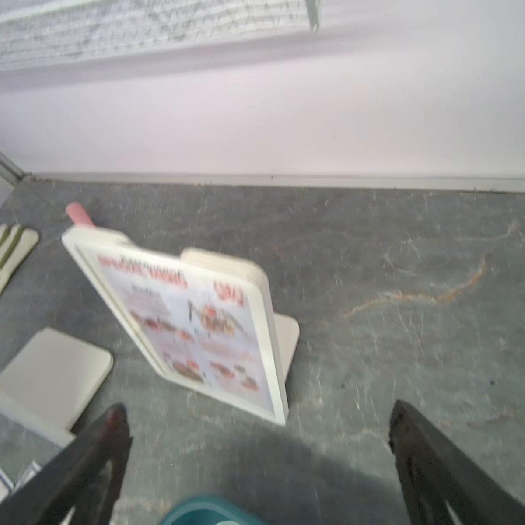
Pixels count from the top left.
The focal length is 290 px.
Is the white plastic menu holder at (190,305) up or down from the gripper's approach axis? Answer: down
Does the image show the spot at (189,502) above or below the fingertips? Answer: below
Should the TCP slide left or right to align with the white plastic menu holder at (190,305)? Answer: left
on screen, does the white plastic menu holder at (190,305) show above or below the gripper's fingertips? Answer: above
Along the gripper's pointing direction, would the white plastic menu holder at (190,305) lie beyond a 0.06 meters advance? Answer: yes
